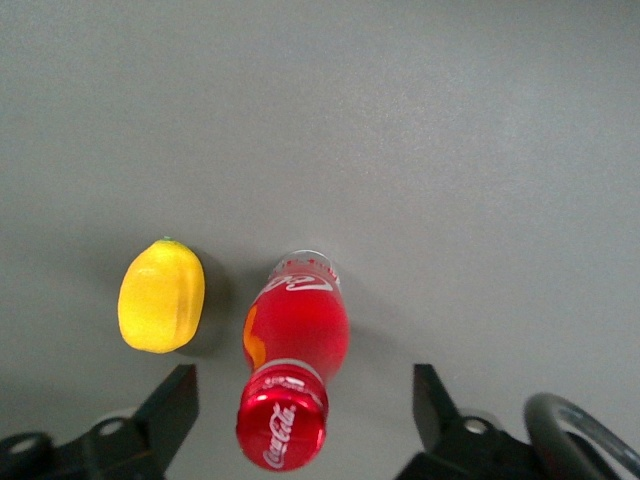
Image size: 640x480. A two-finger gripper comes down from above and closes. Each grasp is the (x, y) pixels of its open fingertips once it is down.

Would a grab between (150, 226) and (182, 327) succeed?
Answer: No

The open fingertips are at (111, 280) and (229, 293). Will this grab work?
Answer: Yes

